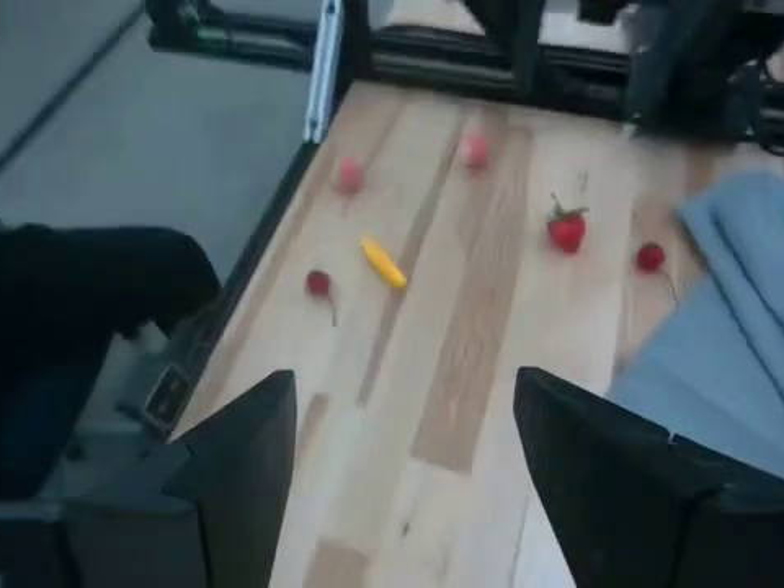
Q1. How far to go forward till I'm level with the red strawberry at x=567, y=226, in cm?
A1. approximately 36.4 centimetres

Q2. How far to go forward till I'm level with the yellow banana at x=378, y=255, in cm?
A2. approximately 37.0 centimetres

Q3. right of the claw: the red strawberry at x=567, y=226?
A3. yes

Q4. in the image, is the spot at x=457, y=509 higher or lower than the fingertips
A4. lower

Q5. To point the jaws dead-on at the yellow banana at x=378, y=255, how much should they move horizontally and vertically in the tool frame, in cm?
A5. 0.9 centimetres to the right, 7.9 centimetres down

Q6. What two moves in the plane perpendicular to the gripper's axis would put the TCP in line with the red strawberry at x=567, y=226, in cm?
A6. 17.6 centimetres to the right, 5.0 centimetres down

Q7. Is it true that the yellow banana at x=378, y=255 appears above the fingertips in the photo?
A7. yes

